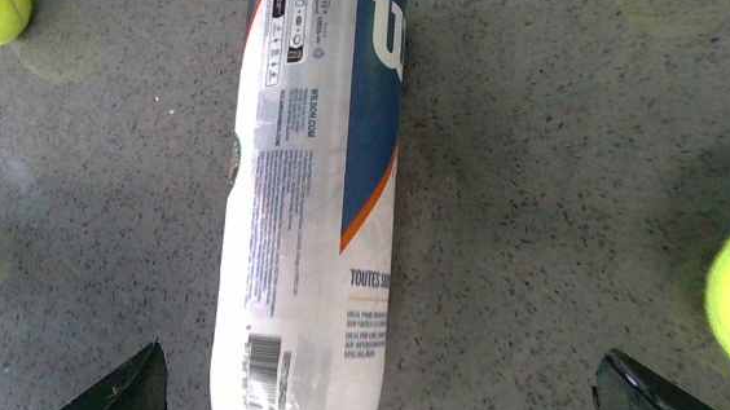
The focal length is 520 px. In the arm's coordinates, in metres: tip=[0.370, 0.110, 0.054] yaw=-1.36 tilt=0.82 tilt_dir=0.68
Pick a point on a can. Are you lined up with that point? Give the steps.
Can: pixel (317, 188)
Where the gripper would land if it went straight down: (485, 352)
Error right in the picture ≈ -0.049 m
Error up in the picture ≈ 0.062 m
Picture right, in the arm's axes = (cos(yaw), sin(yaw)) = (cos(-1.36), sin(-1.36)) = (0.209, -0.978)
Picture up, in the arm's axes = (-sin(yaw), cos(yaw)) = (0.978, 0.209)
Move = error right × picture right + error up × picture up = -0.049 × (0.209, -0.978) + 0.062 × (0.978, 0.209) = (0.050, 0.061) m
Target = tip + move = (0.370, 0.110) + (0.050, 0.061) = (0.420, 0.171) m
Length of the move = √(0.050² + 0.061²) = 0.079 m
Lined up (within 0.02 m)? 0.079 ≥ 0.02, so no
